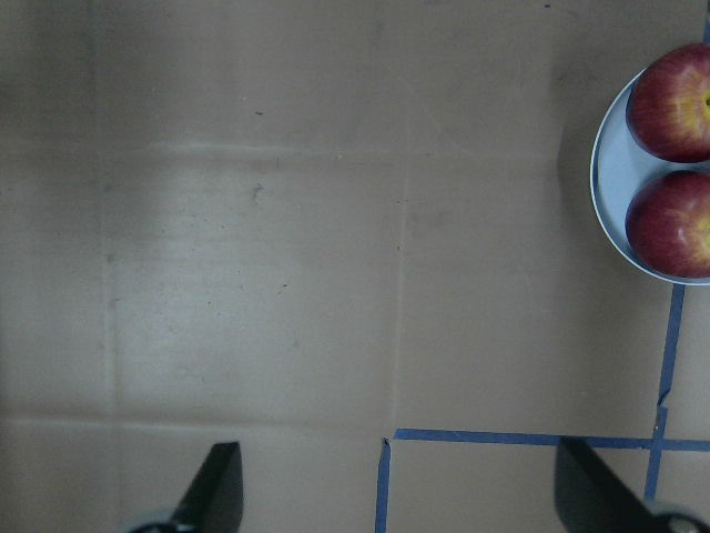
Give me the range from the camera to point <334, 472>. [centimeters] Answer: Its depth is about 45.4 cm.
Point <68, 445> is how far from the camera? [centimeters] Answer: Its depth is about 45.7 cm.
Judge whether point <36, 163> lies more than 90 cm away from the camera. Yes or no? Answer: No
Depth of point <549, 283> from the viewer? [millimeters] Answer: The camera is 426 mm from point <549, 283>.
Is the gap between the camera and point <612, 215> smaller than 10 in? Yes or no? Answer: No
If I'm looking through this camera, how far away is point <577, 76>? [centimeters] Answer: That's 40.1 cm.
